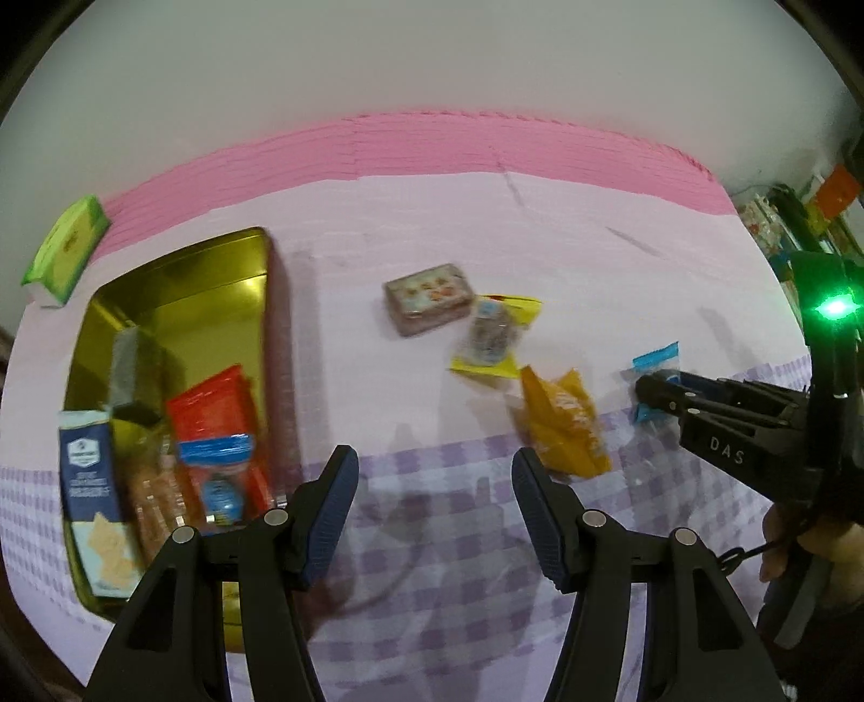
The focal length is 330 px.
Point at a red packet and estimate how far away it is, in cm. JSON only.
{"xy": [212, 411], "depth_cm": 16.3}
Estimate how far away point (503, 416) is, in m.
0.191
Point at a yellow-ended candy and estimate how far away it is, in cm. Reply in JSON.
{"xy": [490, 335], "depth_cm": 19.3}
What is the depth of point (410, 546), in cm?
15.8
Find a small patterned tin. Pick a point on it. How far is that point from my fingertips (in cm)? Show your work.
Where the fingertips would meet: pixel (432, 452), depth ≈ 13.1 cm
Small patterned tin: pixel (428, 296), depth ≈ 19.3 cm
Forward = object depth - fingertip depth = 19.3 - 13.1 = 6.2 cm
Right of the fingertips ≈ -0.3 cm
Down from the fingertips ≈ -7.5 cm
Distance = sqrt(forward^2 + right^2 + down^2) = sqrt(6.2^2 + (-0.3)^2 + (-7.5)^2) = 9.7 cm
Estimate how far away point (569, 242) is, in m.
0.254
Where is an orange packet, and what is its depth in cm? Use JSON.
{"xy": [564, 427], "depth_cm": 15.7}
